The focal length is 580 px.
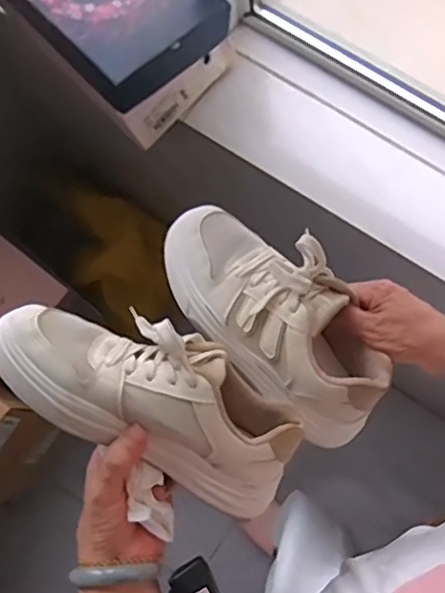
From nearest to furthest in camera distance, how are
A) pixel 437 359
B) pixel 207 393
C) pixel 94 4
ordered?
pixel 207 393 → pixel 437 359 → pixel 94 4

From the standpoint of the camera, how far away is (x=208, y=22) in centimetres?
72.8

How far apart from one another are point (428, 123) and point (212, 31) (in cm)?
28.8

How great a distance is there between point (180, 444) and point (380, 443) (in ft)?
3.097

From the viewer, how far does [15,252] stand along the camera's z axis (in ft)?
3.431

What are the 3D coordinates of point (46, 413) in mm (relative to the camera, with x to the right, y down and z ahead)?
(-127, 87, 420)

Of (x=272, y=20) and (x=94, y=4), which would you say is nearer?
(x=94, y=4)

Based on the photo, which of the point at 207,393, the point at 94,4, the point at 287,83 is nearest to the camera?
the point at 207,393

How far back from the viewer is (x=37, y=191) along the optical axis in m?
1.280

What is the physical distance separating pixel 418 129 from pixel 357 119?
7.9 centimetres

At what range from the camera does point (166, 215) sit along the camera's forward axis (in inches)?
54.42

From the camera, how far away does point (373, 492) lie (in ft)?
4.144

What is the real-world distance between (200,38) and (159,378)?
0.470 metres

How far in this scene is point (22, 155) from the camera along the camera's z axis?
124.3cm

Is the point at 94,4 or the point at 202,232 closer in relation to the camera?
the point at 202,232

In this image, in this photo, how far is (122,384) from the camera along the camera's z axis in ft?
1.387

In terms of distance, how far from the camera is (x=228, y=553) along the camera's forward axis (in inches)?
47.20

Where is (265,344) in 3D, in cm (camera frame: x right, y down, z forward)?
(3.7, 4.3, 49.6)

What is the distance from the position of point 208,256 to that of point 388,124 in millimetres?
383

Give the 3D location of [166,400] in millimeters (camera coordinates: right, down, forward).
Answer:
(-41, 77, 421)

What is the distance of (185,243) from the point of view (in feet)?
1.771

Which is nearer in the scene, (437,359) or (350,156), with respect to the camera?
(437,359)

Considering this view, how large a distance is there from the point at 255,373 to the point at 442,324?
0.538 ft
